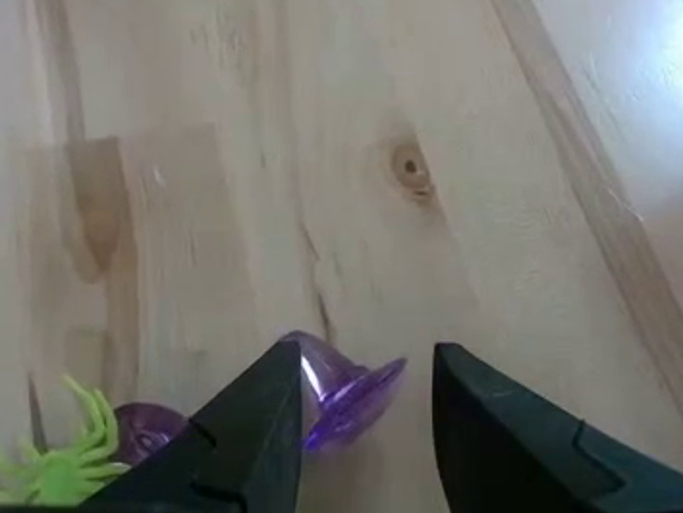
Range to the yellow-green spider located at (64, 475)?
Approx. 103 mm.
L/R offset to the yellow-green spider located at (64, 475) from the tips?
53 mm left.
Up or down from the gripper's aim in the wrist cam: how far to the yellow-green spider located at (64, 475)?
12 mm down.
